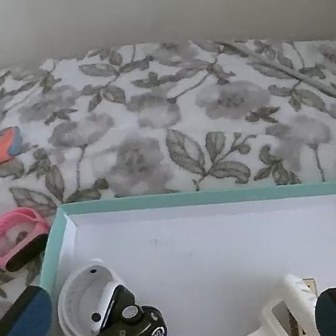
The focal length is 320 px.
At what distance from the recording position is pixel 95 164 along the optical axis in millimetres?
286

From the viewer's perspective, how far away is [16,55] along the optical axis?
0.453 metres

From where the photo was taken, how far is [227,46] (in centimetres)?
38.9

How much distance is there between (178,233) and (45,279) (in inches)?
4.06

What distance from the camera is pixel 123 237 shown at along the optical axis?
0.238 metres

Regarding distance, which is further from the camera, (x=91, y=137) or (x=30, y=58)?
(x=30, y=58)

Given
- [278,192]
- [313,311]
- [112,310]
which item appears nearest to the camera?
[313,311]

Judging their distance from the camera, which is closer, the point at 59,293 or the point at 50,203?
the point at 59,293

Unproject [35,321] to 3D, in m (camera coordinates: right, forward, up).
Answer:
(-0.043, 0.087, -0.048)

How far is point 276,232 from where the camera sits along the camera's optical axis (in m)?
0.226

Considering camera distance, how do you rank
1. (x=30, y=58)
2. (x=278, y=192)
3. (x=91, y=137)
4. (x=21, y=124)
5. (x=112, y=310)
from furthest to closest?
(x=30, y=58) → (x=21, y=124) → (x=91, y=137) → (x=278, y=192) → (x=112, y=310)

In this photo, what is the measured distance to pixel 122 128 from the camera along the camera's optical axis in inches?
12.39

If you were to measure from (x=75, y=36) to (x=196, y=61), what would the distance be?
0.644 feet

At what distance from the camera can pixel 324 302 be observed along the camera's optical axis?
0.088m

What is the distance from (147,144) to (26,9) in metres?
0.309

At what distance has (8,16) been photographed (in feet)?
1.324

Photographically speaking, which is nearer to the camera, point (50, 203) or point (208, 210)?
point (208, 210)

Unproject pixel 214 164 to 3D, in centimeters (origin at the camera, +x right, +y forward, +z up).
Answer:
(4.0, 27.5, 0.3)

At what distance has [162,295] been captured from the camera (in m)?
0.208

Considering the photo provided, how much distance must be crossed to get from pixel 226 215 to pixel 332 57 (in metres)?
0.280

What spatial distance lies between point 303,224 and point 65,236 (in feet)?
0.600

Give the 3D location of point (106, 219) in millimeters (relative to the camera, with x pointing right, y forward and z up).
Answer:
(-48, 243, -40)

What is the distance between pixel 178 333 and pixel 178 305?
0.065ft
